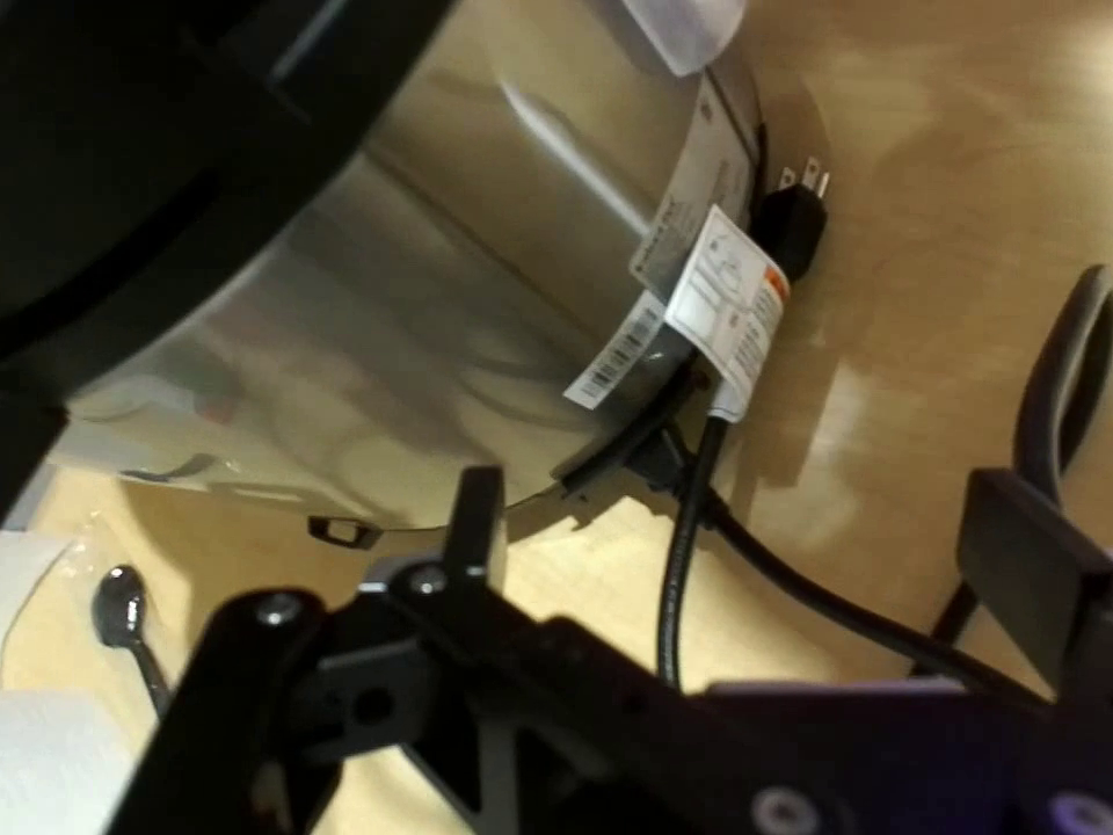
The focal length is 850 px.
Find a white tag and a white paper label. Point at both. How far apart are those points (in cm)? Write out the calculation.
White tag: at (727, 305), depth ≈ 26.5 cm
White paper label: at (711, 172), depth ≈ 25.8 cm
Gap across the image ≈ 4.0 cm
Depth gap = 26.5 - 25.8 = 0.7 cm
Total distance = sqrt(gap across the image^2 + depth gap^2) = sqrt(4.0^2 + 0.7^2) = 4.1 cm
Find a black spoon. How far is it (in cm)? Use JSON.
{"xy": [118, 604], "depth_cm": 43.3}
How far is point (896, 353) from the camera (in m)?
0.310
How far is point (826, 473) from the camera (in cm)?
31.0
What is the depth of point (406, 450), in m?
0.248
